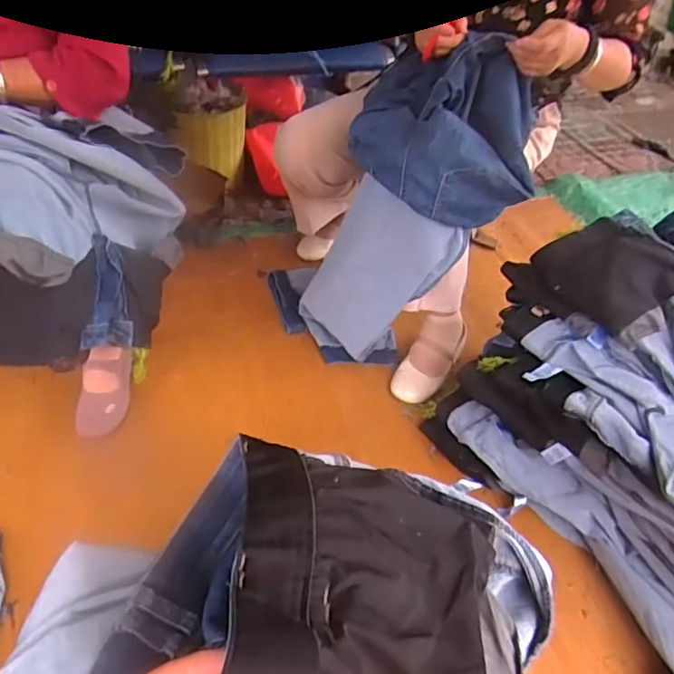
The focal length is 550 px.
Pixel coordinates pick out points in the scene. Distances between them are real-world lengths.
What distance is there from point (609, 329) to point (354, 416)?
489 millimetres

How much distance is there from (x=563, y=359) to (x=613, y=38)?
55.5cm

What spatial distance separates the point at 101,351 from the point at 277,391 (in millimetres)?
343

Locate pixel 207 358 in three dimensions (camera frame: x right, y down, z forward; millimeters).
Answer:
(-272, 45, 1148)

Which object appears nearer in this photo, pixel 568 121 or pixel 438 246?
pixel 438 246

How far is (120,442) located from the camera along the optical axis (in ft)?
3.282

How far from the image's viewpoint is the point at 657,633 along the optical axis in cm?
78.7

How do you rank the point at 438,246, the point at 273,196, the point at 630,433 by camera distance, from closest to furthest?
the point at 630,433 → the point at 438,246 → the point at 273,196

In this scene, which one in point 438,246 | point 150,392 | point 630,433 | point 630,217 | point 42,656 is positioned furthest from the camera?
point 150,392

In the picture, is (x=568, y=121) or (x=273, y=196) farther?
(x=568, y=121)

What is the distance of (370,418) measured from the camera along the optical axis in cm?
107.6

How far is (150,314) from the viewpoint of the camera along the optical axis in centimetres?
95.6

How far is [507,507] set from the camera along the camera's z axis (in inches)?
38.16

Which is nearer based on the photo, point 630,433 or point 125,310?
point 630,433

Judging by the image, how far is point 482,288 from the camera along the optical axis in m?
1.400

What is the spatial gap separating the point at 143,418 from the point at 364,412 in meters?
0.421

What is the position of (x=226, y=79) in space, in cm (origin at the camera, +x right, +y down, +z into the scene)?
(-29.1, -68.2, 145.0)

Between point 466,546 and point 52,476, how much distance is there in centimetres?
83.3

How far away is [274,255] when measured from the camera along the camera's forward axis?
1364mm

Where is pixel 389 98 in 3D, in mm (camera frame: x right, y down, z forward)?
(91, -410, 942)

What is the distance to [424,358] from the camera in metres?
1.135

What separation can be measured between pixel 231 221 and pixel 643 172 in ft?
4.164

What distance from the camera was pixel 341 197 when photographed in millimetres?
1215
